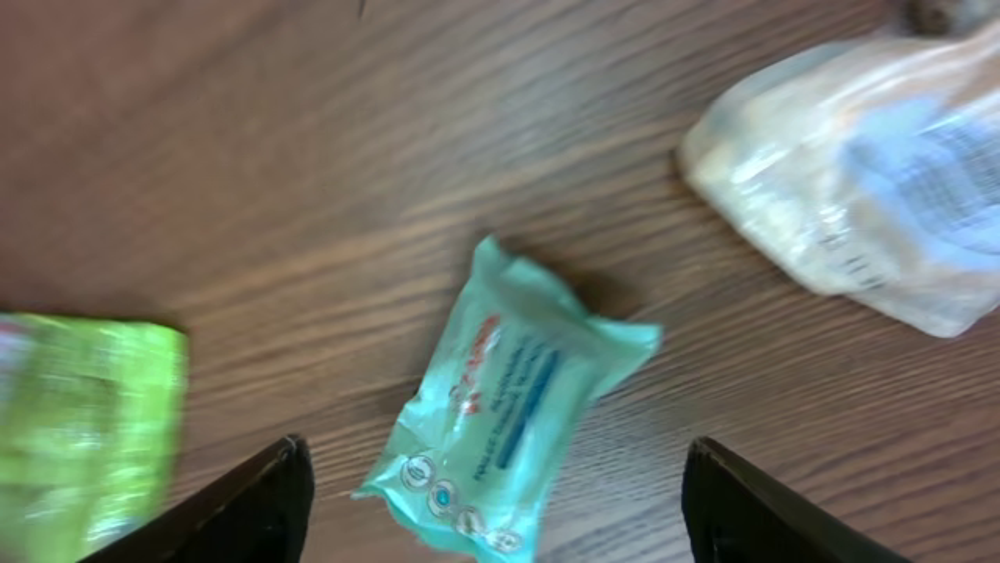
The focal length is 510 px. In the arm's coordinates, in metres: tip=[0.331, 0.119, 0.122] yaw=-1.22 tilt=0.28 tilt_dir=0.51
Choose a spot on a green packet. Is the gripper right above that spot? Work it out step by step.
Green packet: pixel (533, 357)
Spot straight below the gripper: (508, 330)
Gap right in the image: about 0.009 m
Gap up in the image: about -0.008 m
Image right, in the arm's axes = (cos(yaw), sin(yaw)) = (cos(-1.22), sin(-1.22)) = (0.344, -0.939)
Image up, in the arm's axes = (-sin(yaw), cos(yaw)) = (0.939, 0.344)
Move = gap right * image right + gap up * image up = 0.009 * (0.344, -0.939) + (-0.008) * (0.939, 0.344) = (-0.004, -0.011) m
Goal = tip + move = (0.331, 0.119) + (-0.004, -0.011) = (0.327, 0.108) m
Distance to move = sqrt((-0.004)^2 + (-0.011)^2) = 0.012 m
Lined up (within 0.02 m)? 0.012 < 0.02, so yes
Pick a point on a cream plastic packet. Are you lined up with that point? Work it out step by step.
Cream plastic packet: pixel (841, 154)
Spot straight below the gripper: (508, 330)
Gap right in the image: about 0.107 m
Gap up in the image: about 0.064 m
Image right, in the arm's axes = (cos(yaw), sin(yaw)) = (cos(-1.22), sin(-1.22)) = (0.344, -0.939)
Image up, in the arm's axes = (-sin(yaw), cos(yaw)) = (0.939, 0.344)
Move = gap right * image right + gap up * image up = 0.107 * (0.344, -0.939) + 0.064 * (0.939, 0.344) = (0.097, -0.078) m
Goal = tip + move = (0.331, 0.119) + (0.097, -0.078) = (0.428, 0.041) m
Distance to move = sqrt(0.097^2 + (-0.078)^2) = 0.124 m
Lined up (within 0.02 m)? 0.124 >= 0.02, so no
